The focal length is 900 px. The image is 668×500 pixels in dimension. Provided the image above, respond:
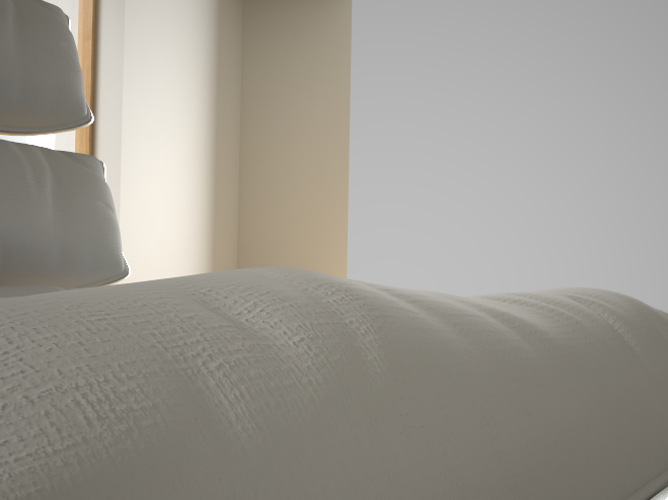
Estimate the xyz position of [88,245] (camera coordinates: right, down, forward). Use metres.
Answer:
(-0.21, 0.00, 0.80)

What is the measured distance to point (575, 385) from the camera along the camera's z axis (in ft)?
0.99

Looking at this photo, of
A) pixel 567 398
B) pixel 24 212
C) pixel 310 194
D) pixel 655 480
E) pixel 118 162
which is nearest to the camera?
pixel 567 398

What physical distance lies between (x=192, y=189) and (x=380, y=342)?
4.91m

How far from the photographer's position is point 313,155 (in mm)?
6032

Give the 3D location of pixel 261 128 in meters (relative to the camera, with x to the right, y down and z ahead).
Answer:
(-0.49, -0.82, 6.09)

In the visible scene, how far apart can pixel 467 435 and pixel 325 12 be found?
19.9 feet

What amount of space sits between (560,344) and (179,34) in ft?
15.5

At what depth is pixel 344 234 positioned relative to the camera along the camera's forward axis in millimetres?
5972

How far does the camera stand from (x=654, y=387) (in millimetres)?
387

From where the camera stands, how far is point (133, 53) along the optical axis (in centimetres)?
414

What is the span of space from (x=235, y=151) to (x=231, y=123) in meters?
0.20

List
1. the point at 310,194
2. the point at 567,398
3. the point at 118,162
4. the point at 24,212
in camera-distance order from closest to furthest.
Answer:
the point at 567,398, the point at 24,212, the point at 118,162, the point at 310,194

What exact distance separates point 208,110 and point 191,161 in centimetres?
47

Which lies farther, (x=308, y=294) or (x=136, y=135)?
(x=136, y=135)

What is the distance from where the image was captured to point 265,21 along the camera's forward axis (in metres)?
6.13

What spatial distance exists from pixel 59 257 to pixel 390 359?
0.62 metres

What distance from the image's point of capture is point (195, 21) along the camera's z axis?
5.07 meters

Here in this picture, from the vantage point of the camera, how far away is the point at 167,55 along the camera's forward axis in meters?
4.61

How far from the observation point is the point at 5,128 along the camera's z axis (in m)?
0.85

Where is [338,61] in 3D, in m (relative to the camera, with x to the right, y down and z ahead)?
(0.03, -1.26, 6.04)

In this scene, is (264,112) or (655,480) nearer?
(655,480)

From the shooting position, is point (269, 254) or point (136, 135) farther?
point (269, 254)
